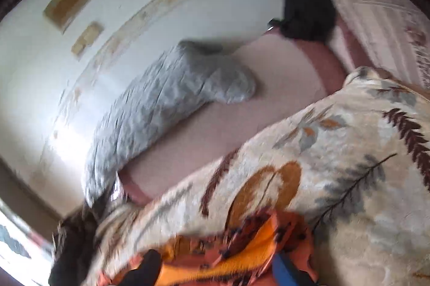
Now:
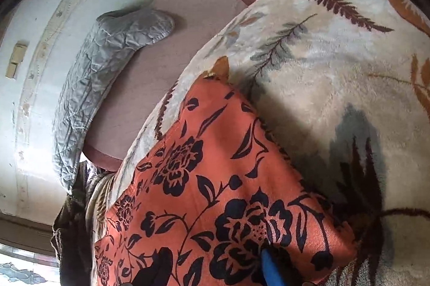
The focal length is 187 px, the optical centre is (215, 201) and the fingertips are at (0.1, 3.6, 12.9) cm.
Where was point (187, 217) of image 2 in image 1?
out of view
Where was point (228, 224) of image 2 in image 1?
out of view
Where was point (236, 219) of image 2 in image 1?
out of view
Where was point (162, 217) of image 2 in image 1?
out of view
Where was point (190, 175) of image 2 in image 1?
out of view
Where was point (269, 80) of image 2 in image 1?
[336, 230]
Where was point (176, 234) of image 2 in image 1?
out of view
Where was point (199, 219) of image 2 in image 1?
out of view
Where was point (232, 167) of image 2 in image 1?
out of view
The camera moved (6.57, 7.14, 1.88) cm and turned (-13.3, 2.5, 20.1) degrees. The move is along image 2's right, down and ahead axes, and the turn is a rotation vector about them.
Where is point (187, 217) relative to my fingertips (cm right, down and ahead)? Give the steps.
Same point in image 1: out of view, so can't triangulate
Depth by eye ≈ 16.1 cm
Right of the camera ≈ -2.5 cm
Down from the camera ≈ 1.5 cm
From the fingertips = (right, down, depth) - fingertips = (-2.5, 1.5, 16.1) - (0.1, 3.6, 12.9) = (-2.6, -2.1, 3.2) cm
If I closed now, would that point be between the fingertips? no
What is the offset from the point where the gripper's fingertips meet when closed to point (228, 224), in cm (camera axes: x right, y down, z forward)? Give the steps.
Same point in image 1: out of view, so can't triangulate
Depth by eye ≈ 13.5 cm
Right of the camera = (x - centre x) * depth / focal length = (228 - 215) * 13.5 / 187 = 0.9 cm
Down from the camera = (y - centre y) * depth / focal length = (224 - 201) * 13.5 / 187 = 1.7 cm
From the fingertips = (right, down, depth) - fingertips = (0.9, 1.7, 13.5) - (0.1, 3.6, 12.9) = (0.8, -1.9, 0.6) cm
If I closed now, would that point be between the fingertips? maybe
